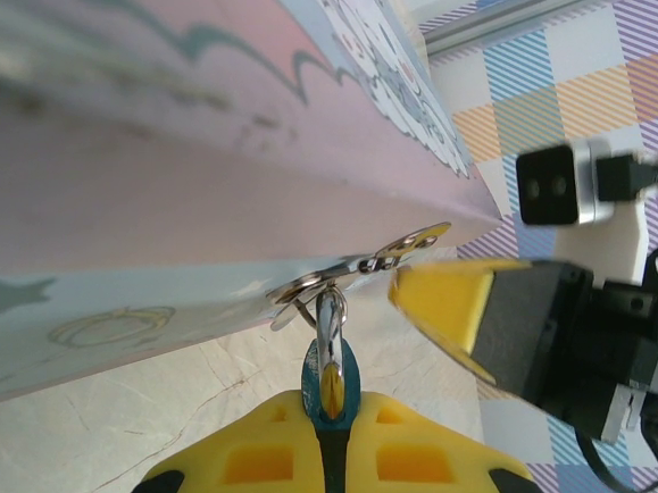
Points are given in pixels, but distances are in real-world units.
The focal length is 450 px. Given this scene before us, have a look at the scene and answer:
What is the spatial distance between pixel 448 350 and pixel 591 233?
9.8 centimetres

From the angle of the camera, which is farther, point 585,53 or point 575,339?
point 585,53

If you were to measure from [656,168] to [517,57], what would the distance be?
0.557m

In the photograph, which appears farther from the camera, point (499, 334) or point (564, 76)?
point (564, 76)

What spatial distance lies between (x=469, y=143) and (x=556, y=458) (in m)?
0.465

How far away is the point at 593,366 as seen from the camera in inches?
7.23

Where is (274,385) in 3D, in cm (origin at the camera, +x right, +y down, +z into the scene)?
(-2.4, 6.2, 19.9)

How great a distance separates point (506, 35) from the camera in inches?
26.57

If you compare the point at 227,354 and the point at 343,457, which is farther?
the point at 227,354

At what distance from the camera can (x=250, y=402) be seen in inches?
7.18

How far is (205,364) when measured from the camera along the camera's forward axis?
164 millimetres

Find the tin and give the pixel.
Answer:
[146,184]

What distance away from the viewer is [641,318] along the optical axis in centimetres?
18.0

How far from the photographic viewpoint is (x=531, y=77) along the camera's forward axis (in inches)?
26.01

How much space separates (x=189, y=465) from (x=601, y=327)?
0.629 ft

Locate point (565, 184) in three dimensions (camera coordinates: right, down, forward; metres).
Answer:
(0.115, -0.030, 0.216)

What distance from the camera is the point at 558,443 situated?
0.588m

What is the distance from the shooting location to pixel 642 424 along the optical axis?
8.54 inches
